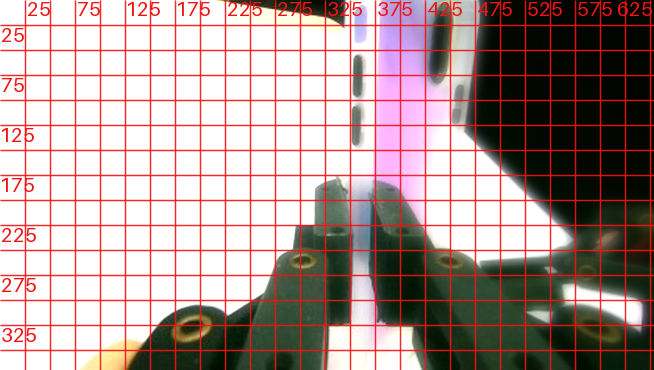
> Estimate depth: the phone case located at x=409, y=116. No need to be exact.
7 in.
